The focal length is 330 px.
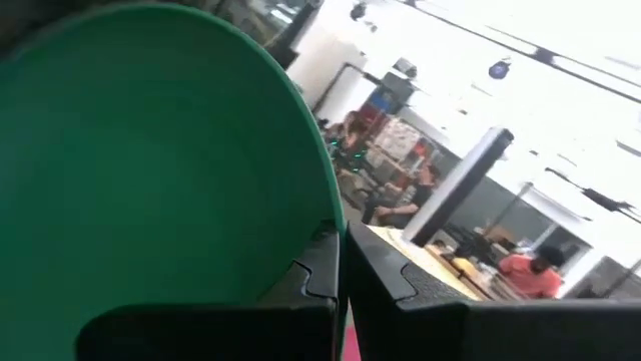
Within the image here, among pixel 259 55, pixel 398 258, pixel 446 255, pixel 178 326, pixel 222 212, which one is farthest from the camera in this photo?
pixel 446 255

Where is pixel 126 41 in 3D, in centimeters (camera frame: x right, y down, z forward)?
(-7.8, -5.5, 13.2)

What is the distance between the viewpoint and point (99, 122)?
5.56 inches

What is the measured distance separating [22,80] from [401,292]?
167 mm

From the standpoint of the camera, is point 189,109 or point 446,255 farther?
point 446,255

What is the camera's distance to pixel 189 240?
0.143 m

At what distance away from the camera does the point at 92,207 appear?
5.56 inches

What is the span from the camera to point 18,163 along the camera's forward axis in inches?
5.33

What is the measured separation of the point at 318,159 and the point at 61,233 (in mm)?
115

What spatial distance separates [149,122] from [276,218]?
0.070m

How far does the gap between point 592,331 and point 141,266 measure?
0.500 ft

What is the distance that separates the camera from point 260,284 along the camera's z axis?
13.6 centimetres

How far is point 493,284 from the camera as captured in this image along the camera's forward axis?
2.301m

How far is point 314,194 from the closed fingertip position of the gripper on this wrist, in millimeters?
23

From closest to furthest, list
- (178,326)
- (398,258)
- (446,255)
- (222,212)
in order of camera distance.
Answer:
(178,326) → (398,258) → (222,212) → (446,255)

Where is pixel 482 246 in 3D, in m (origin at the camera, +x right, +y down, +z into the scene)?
(1.288, 0.546, 2.564)

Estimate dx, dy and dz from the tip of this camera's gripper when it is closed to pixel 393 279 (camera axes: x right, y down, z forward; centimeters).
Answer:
(0.4, 0.2, -4.3)

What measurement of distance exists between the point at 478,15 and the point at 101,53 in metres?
2.949

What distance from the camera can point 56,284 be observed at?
0.135 meters

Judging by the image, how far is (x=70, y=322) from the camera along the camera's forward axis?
13.3 centimetres

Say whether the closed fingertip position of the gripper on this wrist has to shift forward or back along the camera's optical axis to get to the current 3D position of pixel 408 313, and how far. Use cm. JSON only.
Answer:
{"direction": "back", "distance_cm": 5.7}

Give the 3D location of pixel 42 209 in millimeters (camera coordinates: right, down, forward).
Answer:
(-117, 14, 137)

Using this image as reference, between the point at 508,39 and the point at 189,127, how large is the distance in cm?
294.8

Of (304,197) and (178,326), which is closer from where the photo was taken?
(178,326)

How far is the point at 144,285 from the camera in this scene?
14.1 cm

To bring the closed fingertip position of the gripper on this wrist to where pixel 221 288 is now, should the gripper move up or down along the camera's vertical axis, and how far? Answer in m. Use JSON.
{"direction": "down", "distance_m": 0.029}

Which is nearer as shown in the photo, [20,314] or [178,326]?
[178,326]
